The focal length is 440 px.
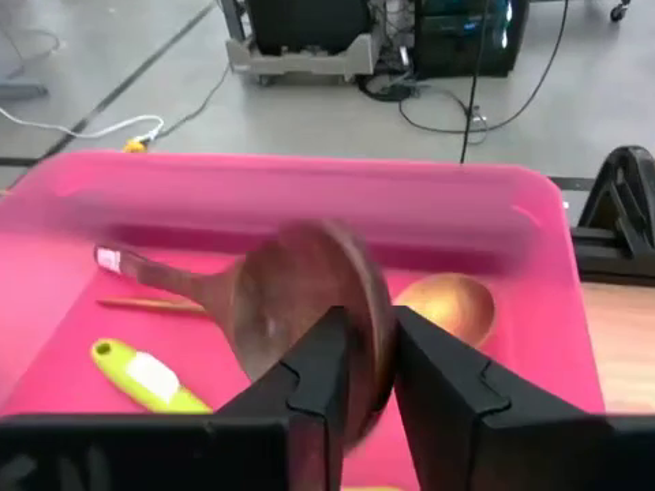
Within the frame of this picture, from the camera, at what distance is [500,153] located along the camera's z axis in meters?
1.68

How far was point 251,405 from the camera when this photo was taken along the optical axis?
6.0 cm

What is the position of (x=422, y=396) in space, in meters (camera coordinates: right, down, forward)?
(0.017, 0.028, 0.081)

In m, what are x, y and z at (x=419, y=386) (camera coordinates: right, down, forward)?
(0.017, 0.026, 0.082)

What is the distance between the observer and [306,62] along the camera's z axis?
7.113 ft

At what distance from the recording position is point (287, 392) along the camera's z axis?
0.212ft

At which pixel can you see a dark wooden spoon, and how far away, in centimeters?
[294,303], 11.4 centimeters

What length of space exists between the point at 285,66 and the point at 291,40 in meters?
0.12

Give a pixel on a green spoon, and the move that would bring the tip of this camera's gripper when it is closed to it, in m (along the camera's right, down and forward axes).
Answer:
(145, 375), offset (-0.092, 0.040, 0.091)

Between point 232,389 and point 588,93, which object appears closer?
point 232,389

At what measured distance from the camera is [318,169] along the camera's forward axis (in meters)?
0.22

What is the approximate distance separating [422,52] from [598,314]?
2.16m

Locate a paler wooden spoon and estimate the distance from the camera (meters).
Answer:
(448, 307), 0.207 meters

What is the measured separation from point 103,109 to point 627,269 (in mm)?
2621

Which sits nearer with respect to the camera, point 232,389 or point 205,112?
point 232,389

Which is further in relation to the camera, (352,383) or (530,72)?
(530,72)

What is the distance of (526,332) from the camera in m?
0.20

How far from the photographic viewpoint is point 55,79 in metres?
2.70

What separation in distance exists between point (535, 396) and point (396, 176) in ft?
0.52

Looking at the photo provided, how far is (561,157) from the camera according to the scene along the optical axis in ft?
5.34
